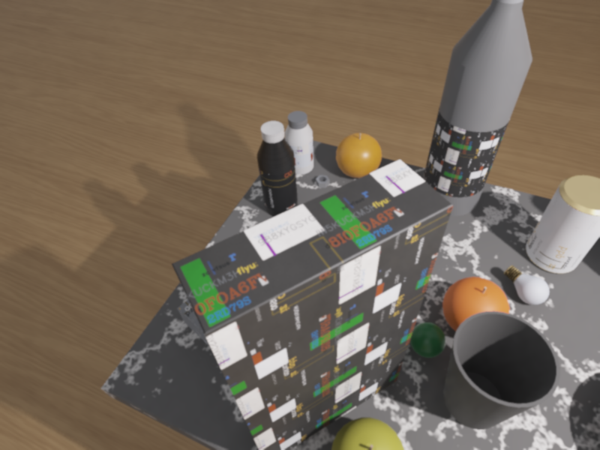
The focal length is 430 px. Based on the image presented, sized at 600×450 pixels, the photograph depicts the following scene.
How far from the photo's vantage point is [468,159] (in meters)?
0.563

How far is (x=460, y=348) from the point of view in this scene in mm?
440

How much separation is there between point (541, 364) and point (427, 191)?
24.3 centimetres

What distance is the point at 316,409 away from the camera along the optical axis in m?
0.402

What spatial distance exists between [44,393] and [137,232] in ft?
1.927

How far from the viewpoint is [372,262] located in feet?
0.861

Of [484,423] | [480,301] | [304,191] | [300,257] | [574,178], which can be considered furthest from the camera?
[304,191]

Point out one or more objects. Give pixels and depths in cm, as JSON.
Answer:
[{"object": "bottle", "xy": [277, 170], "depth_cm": 58.8}, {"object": "can", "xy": [567, 226], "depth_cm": 50.9}, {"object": "bulb", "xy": [528, 286], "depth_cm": 52.6}]

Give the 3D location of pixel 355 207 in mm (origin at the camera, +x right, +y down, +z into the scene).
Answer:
(35, -11, 271)

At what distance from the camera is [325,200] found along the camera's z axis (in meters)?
0.276

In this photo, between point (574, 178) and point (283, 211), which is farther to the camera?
point (283, 211)

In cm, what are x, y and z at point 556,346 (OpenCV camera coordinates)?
(30.3, 14.3, 50.7)

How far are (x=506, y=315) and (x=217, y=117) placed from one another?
179.1cm

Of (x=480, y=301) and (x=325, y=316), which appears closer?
(x=325, y=316)

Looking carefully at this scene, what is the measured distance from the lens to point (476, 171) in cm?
57.9

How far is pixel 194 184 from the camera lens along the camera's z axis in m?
1.707

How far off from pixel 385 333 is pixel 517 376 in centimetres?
18.0

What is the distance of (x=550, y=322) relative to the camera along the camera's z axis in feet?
1.728
